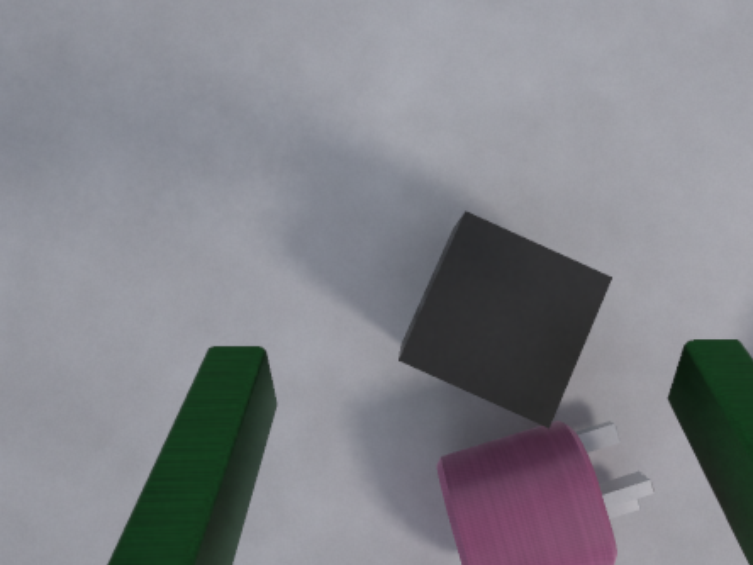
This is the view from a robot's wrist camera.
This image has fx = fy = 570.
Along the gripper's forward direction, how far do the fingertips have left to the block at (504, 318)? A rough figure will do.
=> 4 cm
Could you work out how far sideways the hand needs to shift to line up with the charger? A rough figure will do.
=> Right: 2 cm
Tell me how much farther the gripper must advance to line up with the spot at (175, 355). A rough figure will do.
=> 6 cm
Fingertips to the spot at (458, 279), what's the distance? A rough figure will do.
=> 4 cm
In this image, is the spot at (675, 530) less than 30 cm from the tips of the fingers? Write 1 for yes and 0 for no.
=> 1
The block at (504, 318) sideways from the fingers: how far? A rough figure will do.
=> Right: 1 cm
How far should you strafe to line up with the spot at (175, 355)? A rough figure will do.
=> Left: 9 cm
